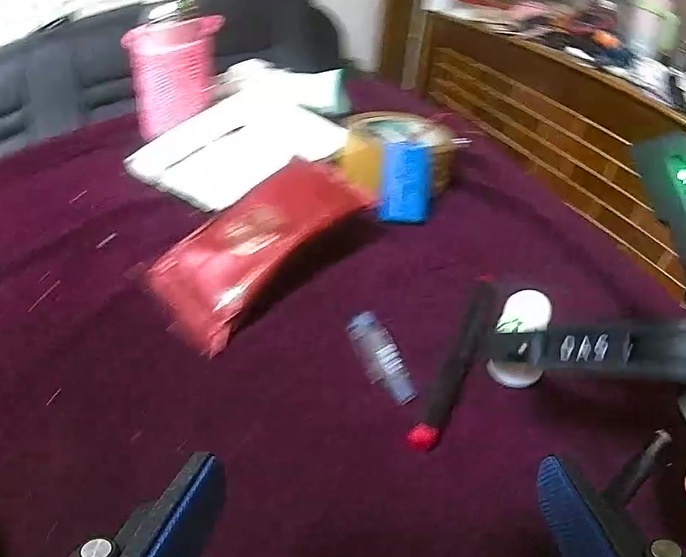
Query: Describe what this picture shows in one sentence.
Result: A blurry view over a dark maroon cloth-covered surface scattered with small items, including a shiny red packet, a blue object, a pink perforated container and a dark stick with a red tip, with gripper fingers at the bottom edge.
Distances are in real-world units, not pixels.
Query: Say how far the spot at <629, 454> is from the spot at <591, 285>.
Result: ~6.3 inches.
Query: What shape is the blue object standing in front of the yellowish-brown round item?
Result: A rectangular block
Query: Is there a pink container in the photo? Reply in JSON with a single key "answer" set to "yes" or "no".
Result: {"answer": "yes"}
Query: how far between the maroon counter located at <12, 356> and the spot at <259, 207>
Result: ~8.1 inches.
